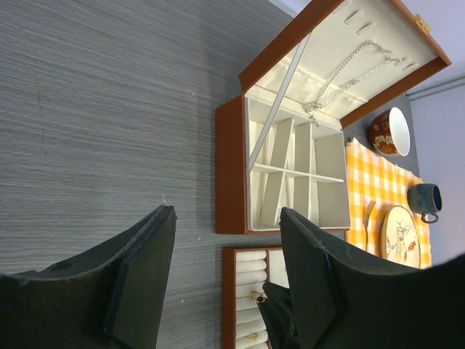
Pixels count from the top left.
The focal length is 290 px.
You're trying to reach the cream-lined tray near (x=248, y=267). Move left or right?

right

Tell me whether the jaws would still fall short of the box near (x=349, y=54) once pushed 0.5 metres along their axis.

No

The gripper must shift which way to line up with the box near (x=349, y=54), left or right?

right

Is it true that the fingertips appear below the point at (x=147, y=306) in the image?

No

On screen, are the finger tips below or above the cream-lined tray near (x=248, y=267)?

Above

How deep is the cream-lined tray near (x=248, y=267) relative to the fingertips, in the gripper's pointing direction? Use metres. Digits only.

0.063

